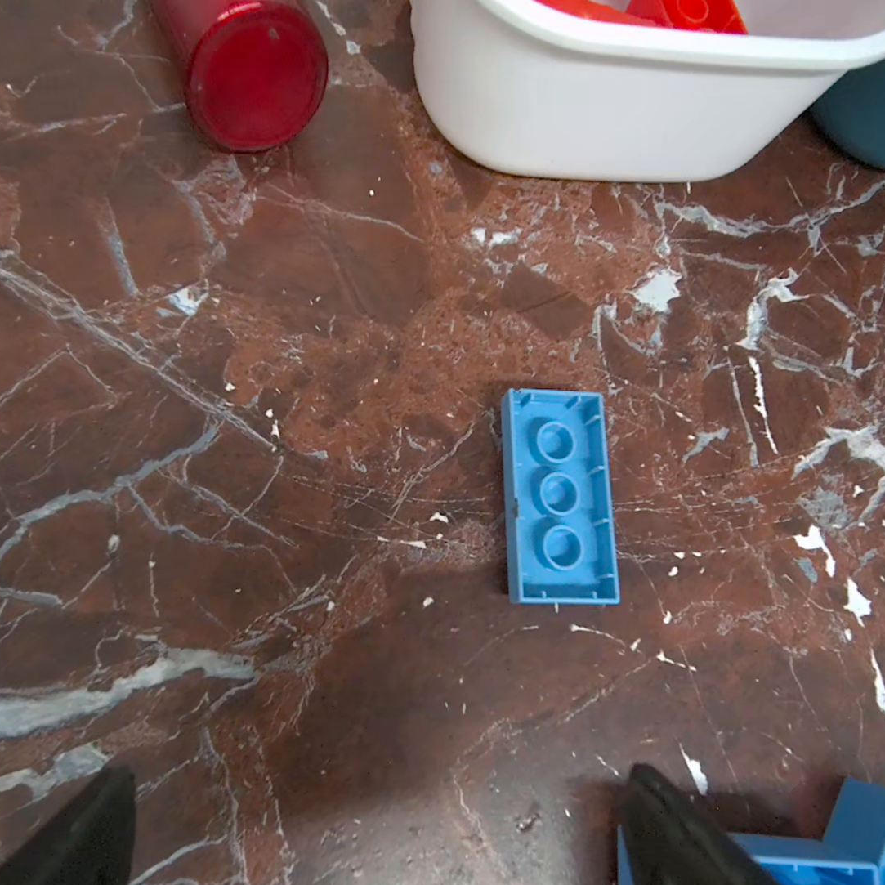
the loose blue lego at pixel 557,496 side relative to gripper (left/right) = Right
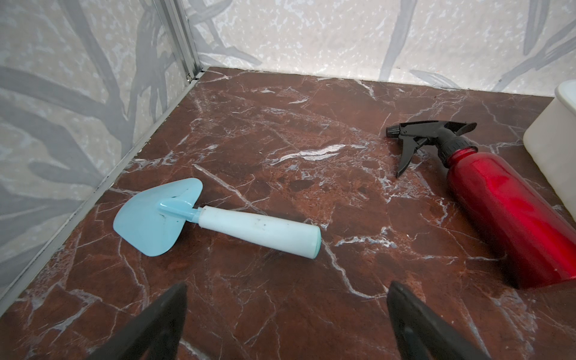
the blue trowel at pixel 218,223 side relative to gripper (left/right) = Left
